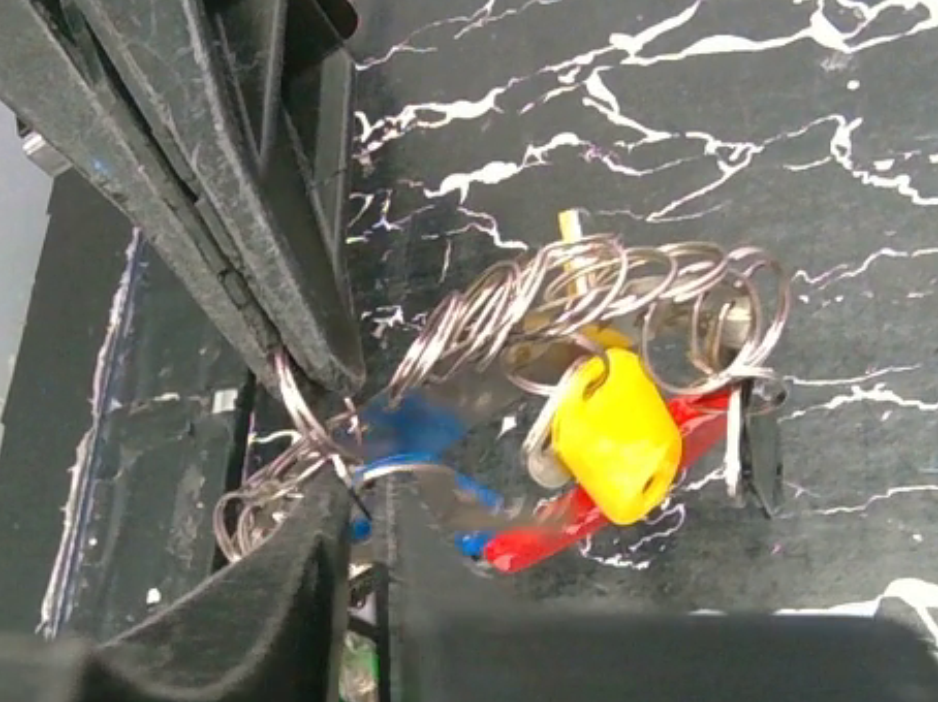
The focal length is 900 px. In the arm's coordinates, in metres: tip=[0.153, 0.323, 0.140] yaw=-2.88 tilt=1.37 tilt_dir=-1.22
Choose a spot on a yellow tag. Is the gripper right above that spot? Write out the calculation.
Yellow tag: pixel (614, 430)
Spot straight below the gripper: (552, 631)
Offset right in the picture ≈ 0.041 m
Offset up in the picture ≈ 0.009 m
Picture right, in the arm's axes = (cos(yaw), sin(yaw)) = (cos(-2.88), sin(-2.88)) = (-0.966, -0.259)
Picture up, in the arm's axes = (-sin(yaw), cos(yaw)) = (0.259, -0.966)
Move = offset right × picture right + offset up × picture up = 0.041 × (-0.966, -0.259) + 0.009 × (0.259, -0.966) = (-0.037, -0.019) m
Goal = tip + move = (0.153, 0.323) + (-0.037, -0.019) = (0.116, 0.304) m
Distance to move = √((-0.037)² + (-0.019)²) = 0.042 m
Lined up (within 0.02 m)? 0.042 ≥ 0.02, so no
